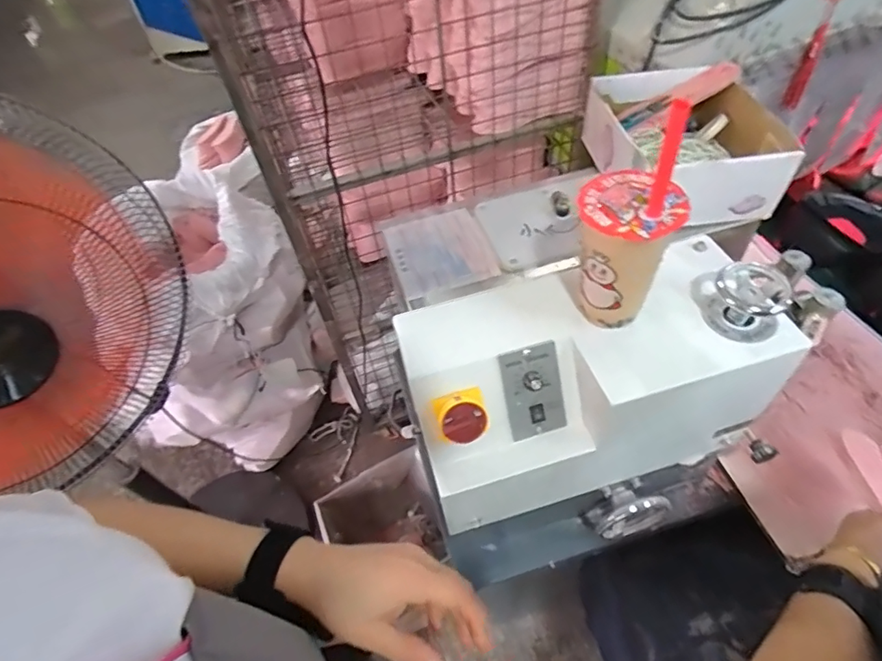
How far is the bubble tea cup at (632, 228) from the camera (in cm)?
44.5
